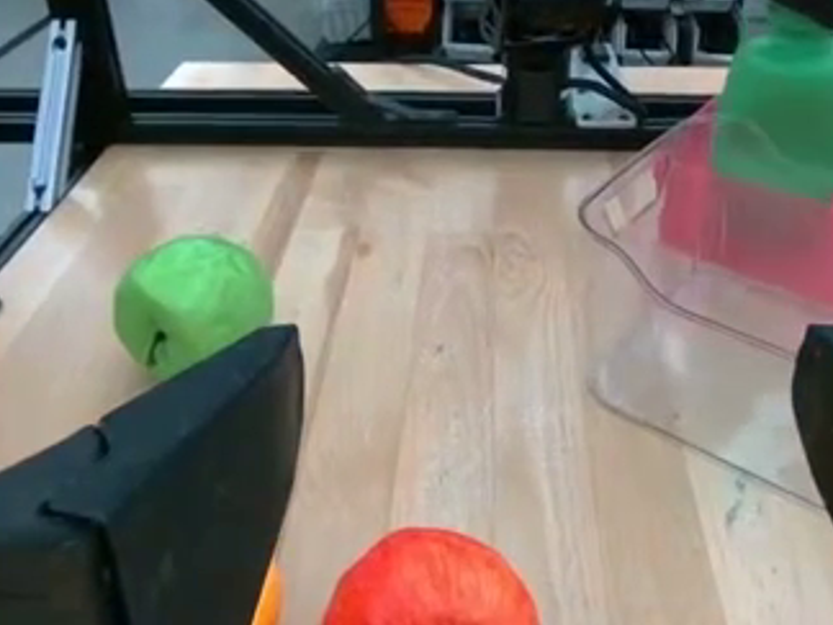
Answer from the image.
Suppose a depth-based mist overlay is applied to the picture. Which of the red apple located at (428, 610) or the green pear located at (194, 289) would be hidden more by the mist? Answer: The green pear
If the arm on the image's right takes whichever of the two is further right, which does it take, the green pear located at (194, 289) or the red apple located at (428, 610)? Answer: The red apple
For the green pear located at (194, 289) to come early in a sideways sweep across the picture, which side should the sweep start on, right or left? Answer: Left
